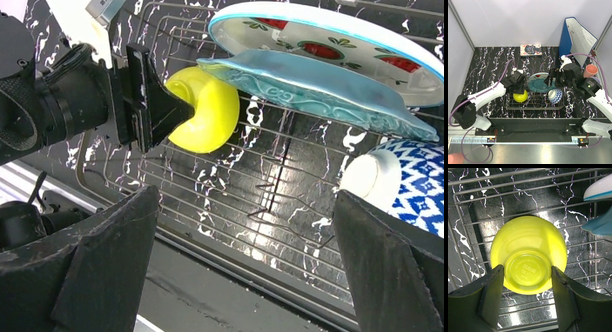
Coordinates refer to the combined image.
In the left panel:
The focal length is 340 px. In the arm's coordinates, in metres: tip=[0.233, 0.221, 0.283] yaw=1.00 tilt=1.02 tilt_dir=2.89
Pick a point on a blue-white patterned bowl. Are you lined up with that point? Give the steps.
Blue-white patterned bowl: pixel (416, 178)
Where the gripper would land if it went straight down: (350, 182)
Offset right in the image ≈ 0.068 m
Offset up in the image ≈ 0.005 m
Image right, in the arm's axes = (cos(yaw), sin(yaw)) = (cos(1.00), sin(1.00)) = (0.540, 0.841)
Image up, in the arm's axes = (-sin(yaw), cos(yaw)) = (-0.841, 0.540)
Move = offset right · image right + offset up · image up = 0.068 · (0.540, 0.841) + 0.005 · (-0.841, 0.540) = (0.033, 0.060) m
New position = tip + move = (0.233, 0.221) + (0.033, 0.060) = (0.266, 0.281) m
Length of the move = √(0.033² + 0.060²) = 0.068 m
Lined up (within 0.02 m)? 0.068 ≥ 0.02, so no
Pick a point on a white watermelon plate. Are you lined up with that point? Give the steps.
White watermelon plate: pixel (329, 38)
Where the gripper would land if it went straight down: (350, 182)
Offset right in the image ≈ 0.013 m (as if seen from straight overhead; perspective puts the point's pixel left of the landing spot)
Offset up in the image ≈ 0.112 m
Image right, in the arm's axes = (cos(yaw), sin(yaw)) = (cos(1.00), sin(1.00)) = (0.540, 0.841)
Image up, in the arm's axes = (-sin(yaw), cos(yaw)) = (-0.841, 0.540)
Move = offset right · image right + offset up · image up = 0.013 · (0.540, 0.841) + 0.112 · (-0.841, 0.540) = (-0.087, 0.071) m
New position = tip + move = (0.233, 0.221) + (-0.087, 0.071) = (0.146, 0.292) m
Length of the move = √((-0.087)² + 0.071²) = 0.112 m
Lined up (within 0.02 m)? 0.112 ≥ 0.02, so no
